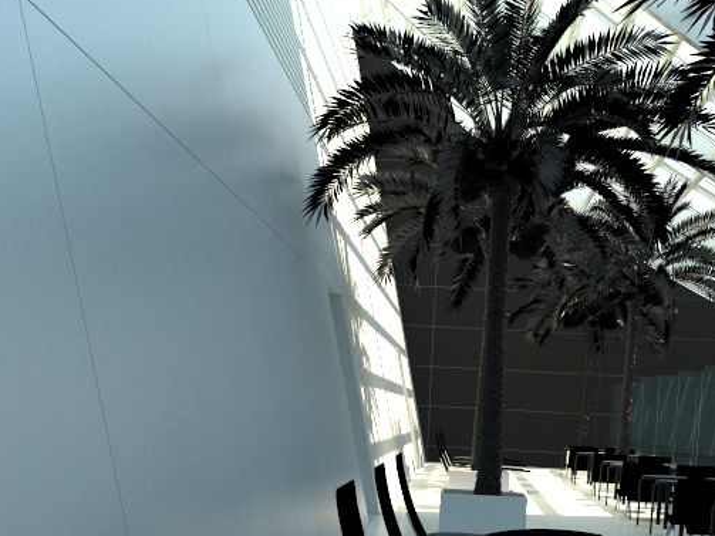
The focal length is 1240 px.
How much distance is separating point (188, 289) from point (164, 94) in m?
1.32

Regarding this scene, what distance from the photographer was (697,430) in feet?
81.5

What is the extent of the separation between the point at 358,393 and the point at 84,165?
12.8m

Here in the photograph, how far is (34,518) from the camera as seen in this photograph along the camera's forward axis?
4.34 m

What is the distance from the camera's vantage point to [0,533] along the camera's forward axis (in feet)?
13.1

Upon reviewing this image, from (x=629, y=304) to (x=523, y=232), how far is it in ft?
24.5

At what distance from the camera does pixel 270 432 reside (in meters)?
9.82

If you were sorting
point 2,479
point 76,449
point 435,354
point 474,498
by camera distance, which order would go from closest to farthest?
point 2,479 → point 76,449 → point 474,498 → point 435,354

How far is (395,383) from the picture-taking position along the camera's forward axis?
96.5ft

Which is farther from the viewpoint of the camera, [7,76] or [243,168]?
[243,168]

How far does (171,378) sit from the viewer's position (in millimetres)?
6865

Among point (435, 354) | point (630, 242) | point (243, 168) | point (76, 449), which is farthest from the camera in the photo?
point (435, 354)

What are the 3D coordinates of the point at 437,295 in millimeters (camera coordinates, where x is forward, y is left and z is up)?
(39508, -2471, -832)

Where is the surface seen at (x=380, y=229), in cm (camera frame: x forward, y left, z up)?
(3548, -64, 100)

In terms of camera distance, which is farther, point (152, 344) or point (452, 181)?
point (452, 181)

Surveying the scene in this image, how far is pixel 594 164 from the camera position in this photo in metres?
14.7

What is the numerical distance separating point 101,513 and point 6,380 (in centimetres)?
93

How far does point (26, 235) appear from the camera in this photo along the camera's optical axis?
16.4ft

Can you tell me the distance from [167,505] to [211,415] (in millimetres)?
1555

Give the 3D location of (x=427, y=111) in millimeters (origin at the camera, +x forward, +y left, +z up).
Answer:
(14316, -770, 1641)

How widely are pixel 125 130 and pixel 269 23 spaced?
9.06 meters

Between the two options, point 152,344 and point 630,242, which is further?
point 630,242

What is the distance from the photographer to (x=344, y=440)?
50.3ft
